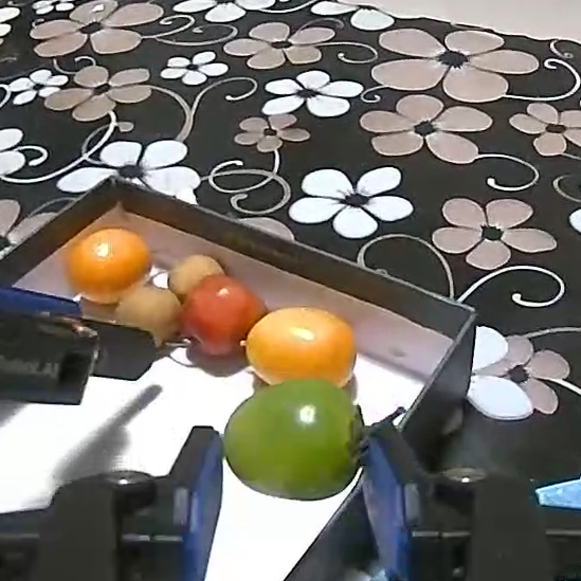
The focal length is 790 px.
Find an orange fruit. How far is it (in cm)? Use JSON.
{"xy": [107, 262], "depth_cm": 31.5}
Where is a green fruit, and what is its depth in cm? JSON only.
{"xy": [295, 439], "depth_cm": 13.3}
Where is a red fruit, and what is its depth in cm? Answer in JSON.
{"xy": [219, 310], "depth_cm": 28.6}
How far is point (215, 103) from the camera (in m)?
0.46
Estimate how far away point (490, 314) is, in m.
0.31
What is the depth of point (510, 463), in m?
0.26
